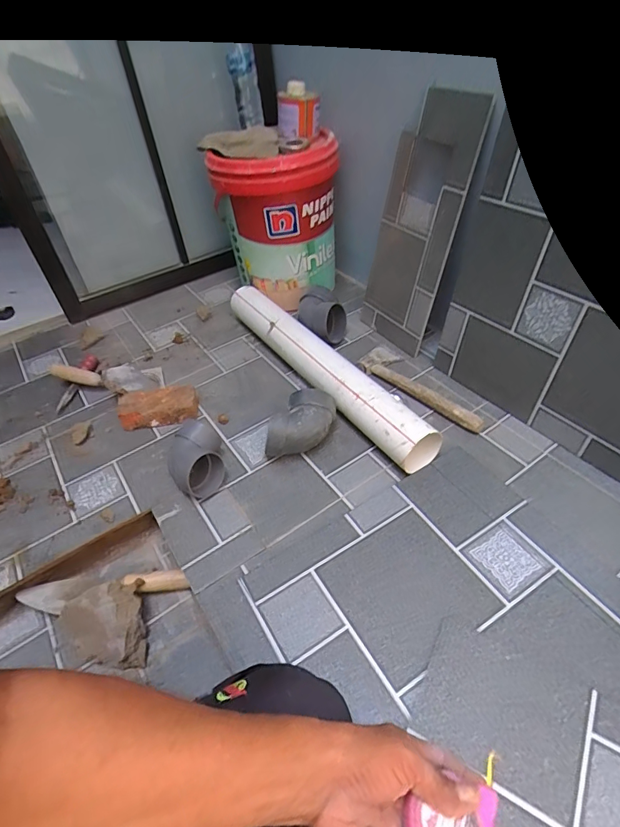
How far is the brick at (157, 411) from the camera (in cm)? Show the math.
Edges: (117, 415), (198, 401)
Actual size: about 17.5 cm
Apparent size = sqrt((198 - 117)^2 + (415 - 401)^2) = 82 px
Focal length: about 440 px
Depth = focal length * actual size / apparent size = 440 * 17.5 / 82 = 93.9 cm
